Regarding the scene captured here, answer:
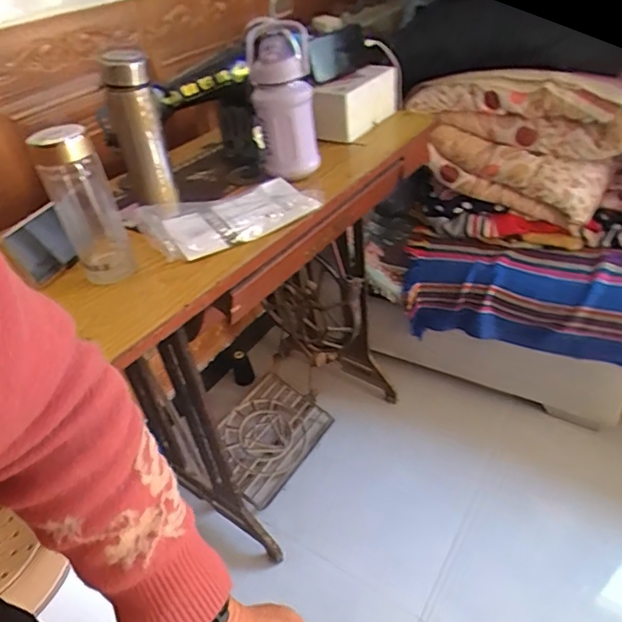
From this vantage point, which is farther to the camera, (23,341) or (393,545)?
(393,545)

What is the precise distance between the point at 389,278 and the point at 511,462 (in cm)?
57.4

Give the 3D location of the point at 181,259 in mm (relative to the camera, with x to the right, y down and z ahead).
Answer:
(-178, -72, 687)

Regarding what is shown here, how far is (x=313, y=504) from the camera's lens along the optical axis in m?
1.226

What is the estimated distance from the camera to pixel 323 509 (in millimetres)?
1217

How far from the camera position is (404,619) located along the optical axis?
3.252ft

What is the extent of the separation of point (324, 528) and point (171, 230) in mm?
801

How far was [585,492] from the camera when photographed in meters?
1.217

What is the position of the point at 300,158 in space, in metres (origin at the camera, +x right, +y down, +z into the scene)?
(-0.018, -0.262, 0.852)

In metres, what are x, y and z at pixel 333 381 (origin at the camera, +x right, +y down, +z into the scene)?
(0.068, 0.216, 1.532)

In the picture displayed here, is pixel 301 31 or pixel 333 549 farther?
pixel 333 549

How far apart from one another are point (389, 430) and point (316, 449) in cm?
22.0

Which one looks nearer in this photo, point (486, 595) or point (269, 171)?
point (269, 171)

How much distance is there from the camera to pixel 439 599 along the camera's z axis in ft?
3.345

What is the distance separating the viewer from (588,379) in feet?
3.858

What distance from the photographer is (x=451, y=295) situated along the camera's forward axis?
1.259 metres

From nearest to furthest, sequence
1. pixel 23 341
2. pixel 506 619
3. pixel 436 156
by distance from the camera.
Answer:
pixel 23 341, pixel 506 619, pixel 436 156

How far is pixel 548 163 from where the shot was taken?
1.187 meters

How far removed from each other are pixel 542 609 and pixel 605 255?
0.769 m

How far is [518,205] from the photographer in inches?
48.15

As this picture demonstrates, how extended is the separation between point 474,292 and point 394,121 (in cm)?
45.3

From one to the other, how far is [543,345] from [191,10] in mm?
1142

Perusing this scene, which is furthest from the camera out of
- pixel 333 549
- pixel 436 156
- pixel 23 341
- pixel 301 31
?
pixel 436 156
